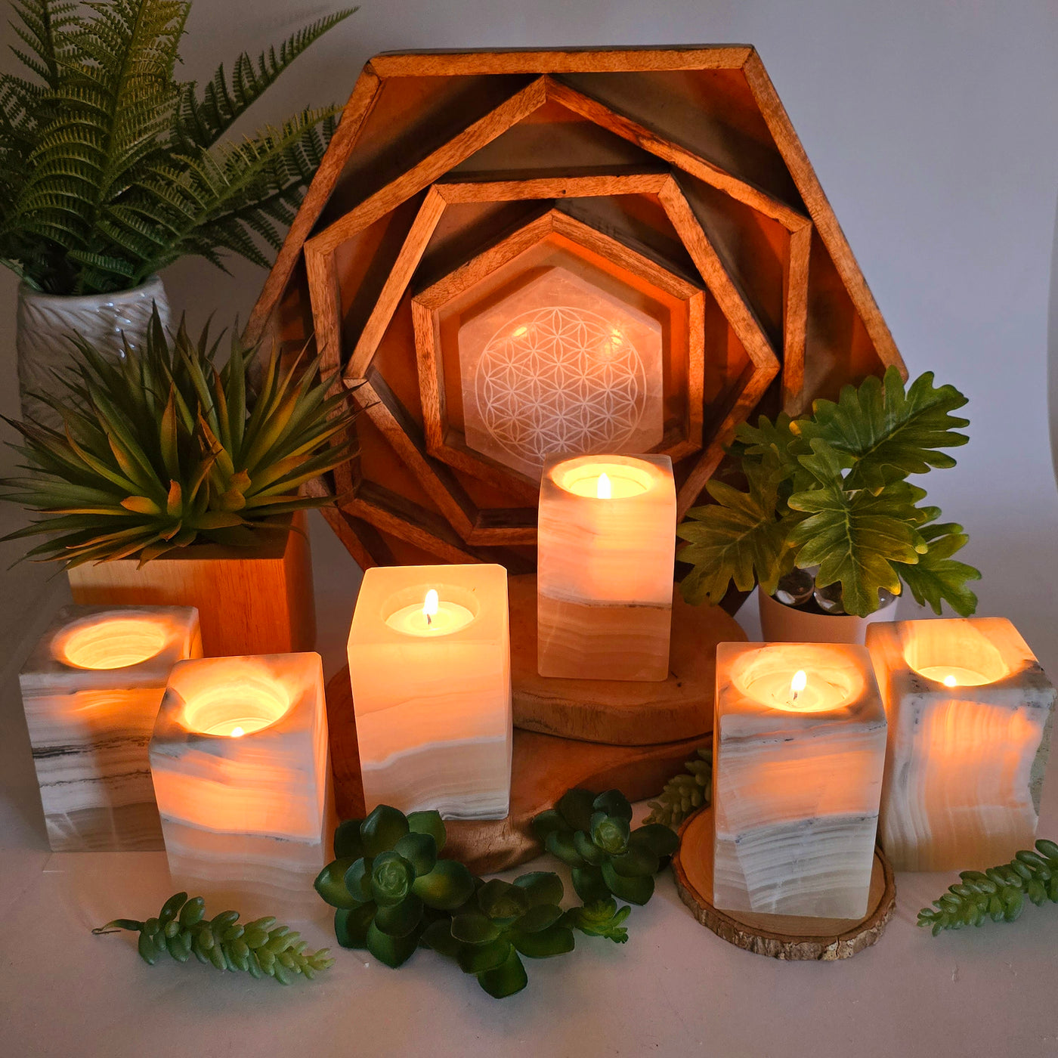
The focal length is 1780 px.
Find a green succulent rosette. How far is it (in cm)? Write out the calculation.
Location: (391, 881)
Edges: (364, 947), (421, 812)
Span in pixels = sqrt((421 - 364)**2 + (947 - 812)**2) = 147 px
Real span ~ 5.8 cm
Depth = focal length * real span / span in pixels = 1780 * 5.8 / 147 = 70.2 cm
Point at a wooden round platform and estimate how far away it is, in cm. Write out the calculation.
Location: (527, 782)
Edges: (333, 775), (663, 785)
Span in pixels = sqrt((663 - 333)**2 + (785 - 775)**2) = 330 px
Real span ~ 14.5 cm
Depth = focal length * real span / span in pixels = 1780 * 14.5 / 330 = 78.2 cm
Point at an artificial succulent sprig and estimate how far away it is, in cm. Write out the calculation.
Location: (224, 941)
Edges: (94, 929), (333, 960)
Span in pixels = sqrt((333 - 94)**2 + (960 - 929)**2) = 241 px
Real span ~ 9.5 cm
Depth = focal length * real span / span in pixels = 1780 * 9.5 / 241 = 70.2 cm
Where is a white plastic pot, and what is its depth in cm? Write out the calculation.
Location: (82, 322)
Edges: (18, 369), (161, 283)
Span in pixels = sqrt((161 - 18)**2 + (369 - 283)**2) = 167 px
Real span ~ 8.4 cm
Depth = focal length * real span / span in pixels = 1780 * 8.4 / 167 = 89.5 cm
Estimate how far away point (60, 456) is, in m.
0.81
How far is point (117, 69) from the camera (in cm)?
83.1
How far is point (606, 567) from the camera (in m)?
0.79
